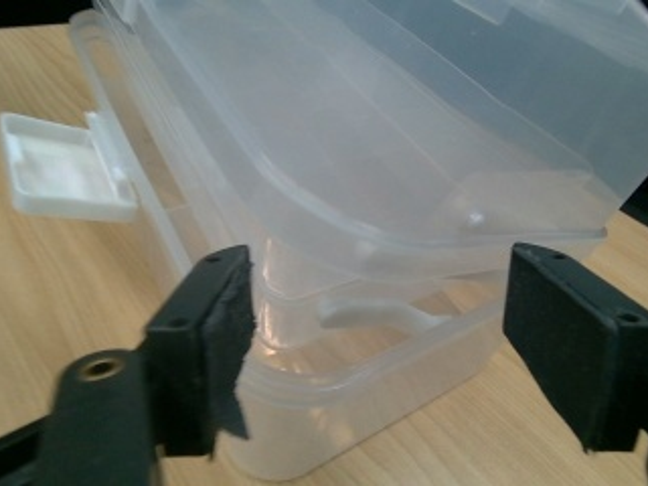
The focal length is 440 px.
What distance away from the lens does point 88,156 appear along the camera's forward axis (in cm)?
22.8

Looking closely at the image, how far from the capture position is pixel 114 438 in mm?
53

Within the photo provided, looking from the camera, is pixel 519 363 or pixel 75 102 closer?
pixel 519 363

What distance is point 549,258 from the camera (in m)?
0.088

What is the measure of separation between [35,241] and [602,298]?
1.054ft

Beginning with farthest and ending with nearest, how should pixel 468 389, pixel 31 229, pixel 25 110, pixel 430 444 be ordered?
pixel 25 110 → pixel 31 229 → pixel 468 389 → pixel 430 444

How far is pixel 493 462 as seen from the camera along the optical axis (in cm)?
23.3

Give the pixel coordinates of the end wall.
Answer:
(377,399)

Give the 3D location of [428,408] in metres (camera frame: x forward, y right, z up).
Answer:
(0.250, 0.060, -0.095)

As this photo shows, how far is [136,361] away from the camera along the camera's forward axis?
2.62 inches

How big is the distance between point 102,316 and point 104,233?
0.070 m

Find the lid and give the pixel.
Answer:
(401, 112)

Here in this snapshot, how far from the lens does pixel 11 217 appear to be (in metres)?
0.305

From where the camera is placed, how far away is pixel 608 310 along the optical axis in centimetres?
6.8

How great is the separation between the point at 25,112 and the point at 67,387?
1.390 ft

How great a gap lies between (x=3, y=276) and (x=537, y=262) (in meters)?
0.298

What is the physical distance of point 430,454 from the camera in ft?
0.758

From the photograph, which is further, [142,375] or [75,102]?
[75,102]

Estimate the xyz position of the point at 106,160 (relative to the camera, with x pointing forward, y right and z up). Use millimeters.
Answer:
(215, -104, 39)
